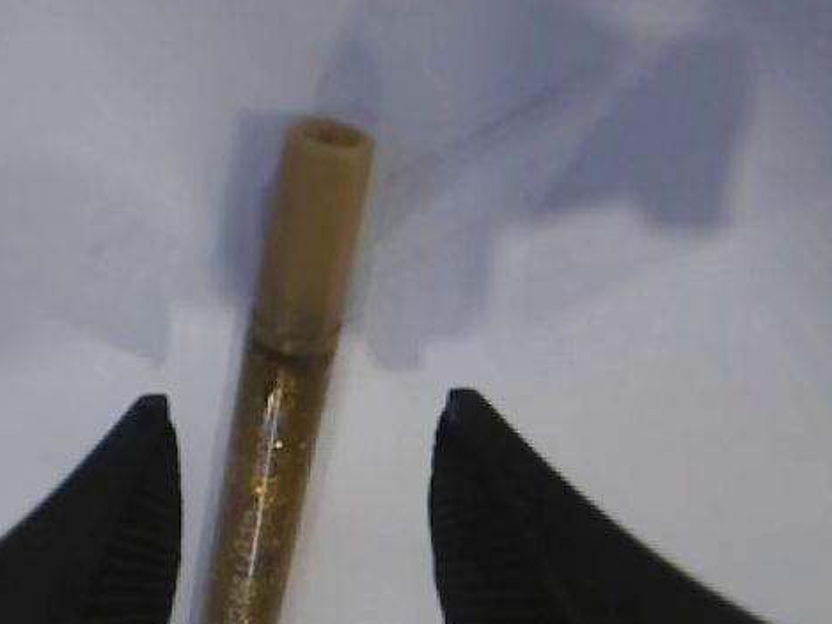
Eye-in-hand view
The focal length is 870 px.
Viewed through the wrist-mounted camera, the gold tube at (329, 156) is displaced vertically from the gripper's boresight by 3 cm up.
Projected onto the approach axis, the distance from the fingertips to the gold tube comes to 1 cm.
